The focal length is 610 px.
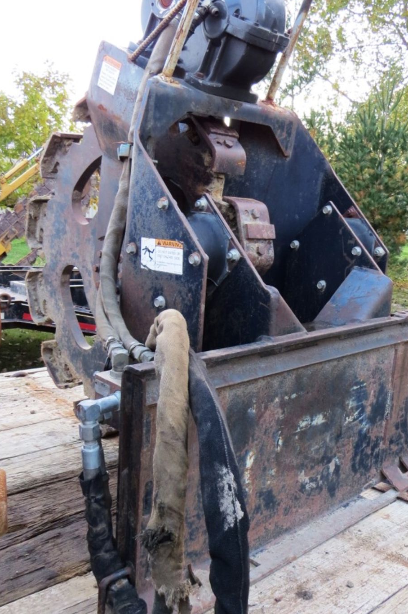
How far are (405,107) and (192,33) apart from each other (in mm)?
15947

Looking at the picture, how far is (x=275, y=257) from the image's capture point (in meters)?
2.71

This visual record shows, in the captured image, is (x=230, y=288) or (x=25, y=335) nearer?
(x=230, y=288)

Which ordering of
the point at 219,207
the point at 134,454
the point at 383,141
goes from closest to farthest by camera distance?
the point at 134,454
the point at 219,207
the point at 383,141

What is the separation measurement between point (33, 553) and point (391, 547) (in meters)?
1.17

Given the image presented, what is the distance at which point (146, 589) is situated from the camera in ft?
5.23

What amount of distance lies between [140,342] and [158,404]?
2.98 ft

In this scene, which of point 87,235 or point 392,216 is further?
point 392,216

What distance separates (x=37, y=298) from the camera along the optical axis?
2816mm

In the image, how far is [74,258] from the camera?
8.54 ft

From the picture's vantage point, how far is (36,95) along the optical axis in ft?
58.0

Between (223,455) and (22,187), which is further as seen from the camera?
(22,187)

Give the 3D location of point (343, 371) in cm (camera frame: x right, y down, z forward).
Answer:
(48, 22, 210)

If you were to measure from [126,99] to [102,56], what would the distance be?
0.28 meters

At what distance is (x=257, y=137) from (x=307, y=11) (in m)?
0.58

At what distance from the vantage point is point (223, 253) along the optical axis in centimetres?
210

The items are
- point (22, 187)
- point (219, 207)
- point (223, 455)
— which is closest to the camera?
point (223, 455)

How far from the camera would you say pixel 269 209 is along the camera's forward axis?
2673 mm

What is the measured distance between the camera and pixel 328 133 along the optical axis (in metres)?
11.0

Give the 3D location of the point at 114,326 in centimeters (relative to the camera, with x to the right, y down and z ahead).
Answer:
(-30, 7, 205)

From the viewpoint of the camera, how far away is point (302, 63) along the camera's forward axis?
16.0 m

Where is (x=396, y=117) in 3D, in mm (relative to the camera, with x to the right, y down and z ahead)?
(3315, -3258, 10403)

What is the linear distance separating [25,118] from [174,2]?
16115 mm
